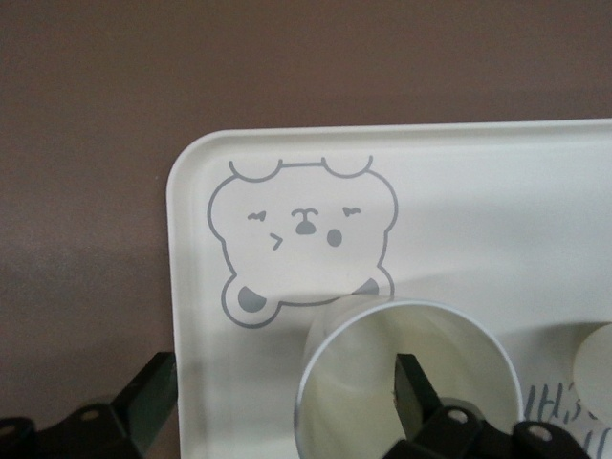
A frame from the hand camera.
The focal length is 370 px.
**how far left-right is the bear-print tray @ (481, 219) relative to the hand**
0.108m right

**image from the wrist: is it up or down to get on the cup @ (345, 416)**
Down

**After a 0.01m push forward along its pointing axis, is the end effector still shy of the cup @ (345, 416)? Answer yes or no.**
Yes

**Along the gripper's pointing direction, would the bear-print tray lie beyond a 0.09m advance? Answer yes or no.**
No

